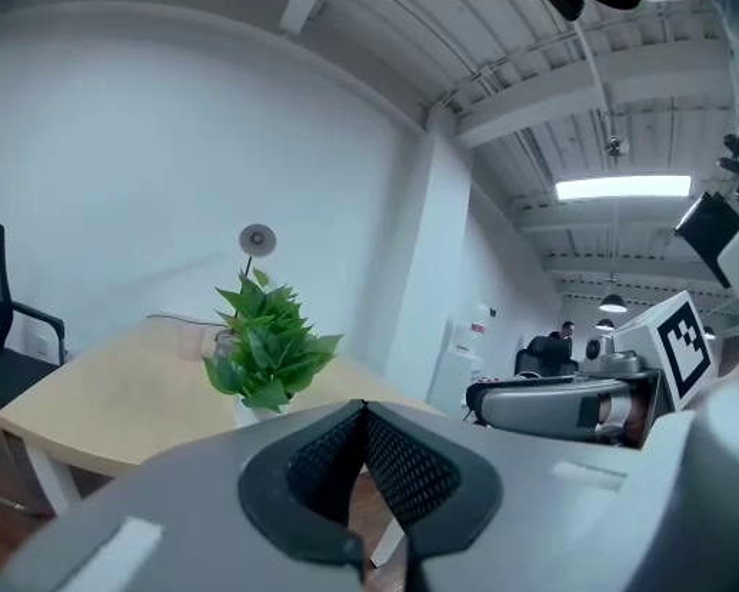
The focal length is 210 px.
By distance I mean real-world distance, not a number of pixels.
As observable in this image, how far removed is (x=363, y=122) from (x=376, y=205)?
63.9 cm

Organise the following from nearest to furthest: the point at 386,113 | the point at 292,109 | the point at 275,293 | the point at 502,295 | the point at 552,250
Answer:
the point at 275,293 → the point at 292,109 → the point at 386,113 → the point at 502,295 → the point at 552,250

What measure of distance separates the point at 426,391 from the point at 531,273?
3222 millimetres

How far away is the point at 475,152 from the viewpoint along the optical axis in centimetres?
202.5

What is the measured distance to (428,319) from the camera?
4.815 feet

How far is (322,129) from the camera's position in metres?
1.162

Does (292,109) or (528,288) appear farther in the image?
(528,288)

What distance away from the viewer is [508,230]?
2.704m

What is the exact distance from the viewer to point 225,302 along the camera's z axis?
0.967m

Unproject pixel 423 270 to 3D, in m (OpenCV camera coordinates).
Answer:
(0.363, -0.168, 1.420)

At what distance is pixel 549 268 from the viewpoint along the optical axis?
148.55 inches

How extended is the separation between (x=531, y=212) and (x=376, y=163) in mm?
2696

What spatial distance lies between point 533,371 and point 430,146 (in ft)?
6.158

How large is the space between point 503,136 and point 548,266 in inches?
130.43

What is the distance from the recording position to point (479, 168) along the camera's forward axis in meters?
2.094

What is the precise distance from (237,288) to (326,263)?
0.522m

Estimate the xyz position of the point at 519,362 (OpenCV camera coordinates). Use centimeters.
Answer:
(119.0, 51.7, 148.0)

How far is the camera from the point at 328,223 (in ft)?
4.132

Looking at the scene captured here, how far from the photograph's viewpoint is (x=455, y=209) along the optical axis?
5.228 ft

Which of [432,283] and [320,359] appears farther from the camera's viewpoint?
[432,283]

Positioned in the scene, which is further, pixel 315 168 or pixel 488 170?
pixel 488 170

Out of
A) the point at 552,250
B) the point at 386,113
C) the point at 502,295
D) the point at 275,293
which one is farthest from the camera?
the point at 552,250

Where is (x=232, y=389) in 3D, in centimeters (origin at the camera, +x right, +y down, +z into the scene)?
(-19.8, 13.6, 26.4)
